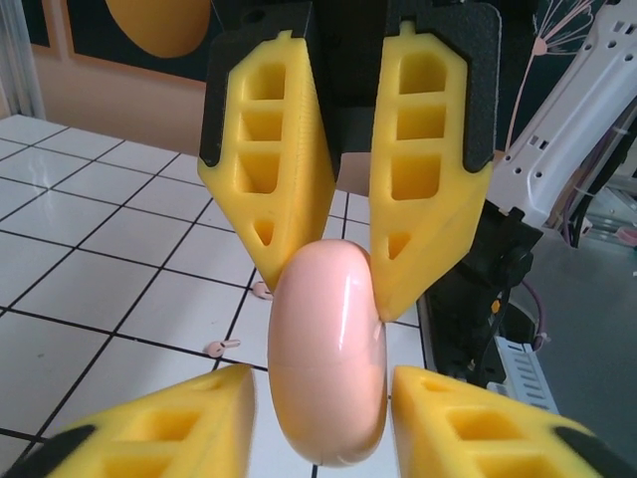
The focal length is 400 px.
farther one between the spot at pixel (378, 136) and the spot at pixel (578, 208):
The spot at pixel (578, 208)
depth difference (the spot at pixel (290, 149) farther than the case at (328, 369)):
2.3 centimeters
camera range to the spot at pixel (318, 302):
7.3 centimeters
